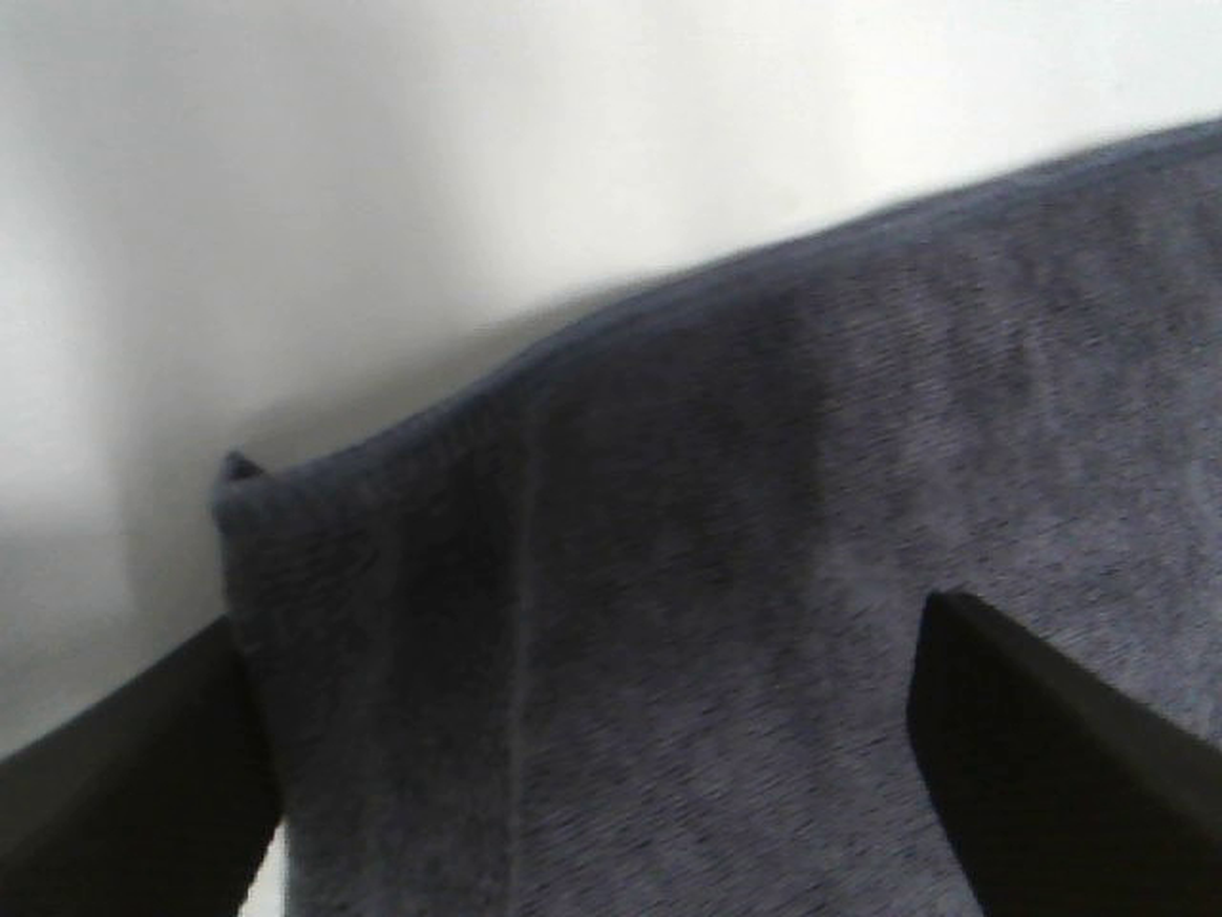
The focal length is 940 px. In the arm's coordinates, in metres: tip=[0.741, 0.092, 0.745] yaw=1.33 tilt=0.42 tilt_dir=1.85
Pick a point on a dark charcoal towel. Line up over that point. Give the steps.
Dark charcoal towel: pixel (579, 631)
Going straight down, the gripper lands at: (565, 621)
Offset right in the picture ≈ 0.002 m
Offset up in the picture ≈ -0.001 m
Picture right, in the arm's axes = (cos(yaw), sin(yaw)) = (cos(1.33), sin(1.33)) = (0.238, 0.971)
Picture up, in the arm's axes = (-sin(yaw), cos(yaw)) = (-0.971, 0.238)
Move = offset right · picture right + offset up · picture up = 0.002 · (0.238, 0.971) + (-0.001) · (-0.971, 0.238) = (0.001, 0.002) m
Target = tip + move = (0.741, 0.092) + (0.001, 0.002) = (0.742, 0.094) m
Length of the move = √(0.001² + 0.002²) = 0.002 m
Lined up before moving (within 0.02 m)? 0.002 < 0.02, so yes
